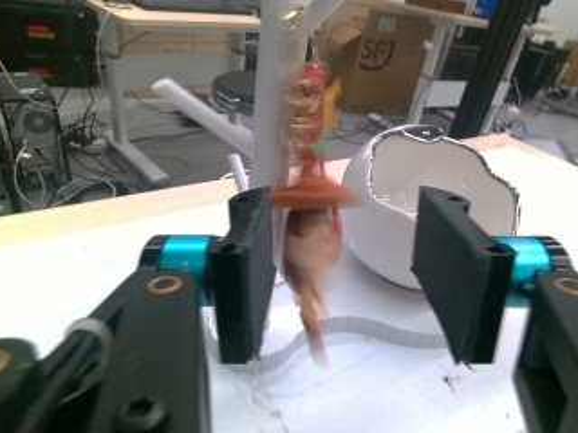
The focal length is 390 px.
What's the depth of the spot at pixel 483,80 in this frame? Around 1.35 meters.
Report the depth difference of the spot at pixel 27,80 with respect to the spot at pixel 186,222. Looks like 1.06 meters.
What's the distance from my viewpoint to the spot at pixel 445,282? It's 0.09 meters away.
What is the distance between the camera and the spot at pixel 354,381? Its depth is about 0.24 meters.
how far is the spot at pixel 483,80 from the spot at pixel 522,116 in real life Straight line: 2.33 meters.
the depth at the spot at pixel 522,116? It's 3.23 meters away.
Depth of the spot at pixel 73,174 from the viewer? 1.55 meters or so.
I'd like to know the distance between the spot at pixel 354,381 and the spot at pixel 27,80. That's roughly 1.62 meters.
